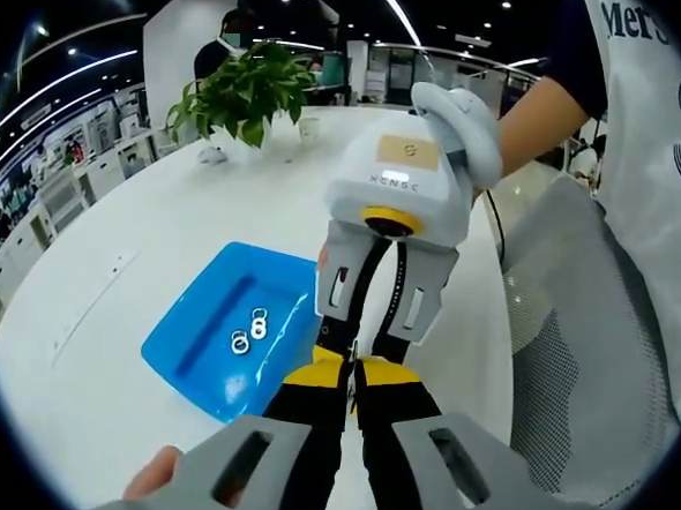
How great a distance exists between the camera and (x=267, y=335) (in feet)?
0.761

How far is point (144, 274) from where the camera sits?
0.295 m

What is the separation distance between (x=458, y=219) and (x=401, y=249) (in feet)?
0.182

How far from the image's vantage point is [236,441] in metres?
0.045

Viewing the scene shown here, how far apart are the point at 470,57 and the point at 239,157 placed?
6.412 metres

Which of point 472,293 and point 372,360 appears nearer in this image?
point 372,360

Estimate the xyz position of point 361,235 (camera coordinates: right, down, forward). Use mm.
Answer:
(13, -12, 152)

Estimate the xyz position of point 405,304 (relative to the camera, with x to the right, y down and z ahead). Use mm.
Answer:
(40, 30, 144)

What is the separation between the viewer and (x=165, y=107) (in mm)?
2081

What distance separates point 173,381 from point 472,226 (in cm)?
46.4

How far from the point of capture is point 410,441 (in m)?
0.047

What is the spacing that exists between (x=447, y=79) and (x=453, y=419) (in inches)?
264.92

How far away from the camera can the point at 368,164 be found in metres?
0.091

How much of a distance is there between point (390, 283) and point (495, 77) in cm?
657.3

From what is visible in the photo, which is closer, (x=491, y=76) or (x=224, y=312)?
(x=224, y=312)

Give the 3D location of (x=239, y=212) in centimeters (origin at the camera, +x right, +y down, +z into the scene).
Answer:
(-18.6, -7.6, 41.6)

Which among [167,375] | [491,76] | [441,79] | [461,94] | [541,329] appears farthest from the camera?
[441,79]

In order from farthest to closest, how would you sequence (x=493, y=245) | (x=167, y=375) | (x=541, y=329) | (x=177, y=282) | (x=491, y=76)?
(x=491, y=76)
(x=493, y=245)
(x=177, y=282)
(x=541, y=329)
(x=167, y=375)

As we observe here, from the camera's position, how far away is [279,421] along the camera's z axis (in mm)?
57

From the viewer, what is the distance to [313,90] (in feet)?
4.860

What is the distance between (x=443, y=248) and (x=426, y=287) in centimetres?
2.6

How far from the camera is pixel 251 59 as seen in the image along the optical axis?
1.443 feet

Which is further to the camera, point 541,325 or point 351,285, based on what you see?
point 541,325
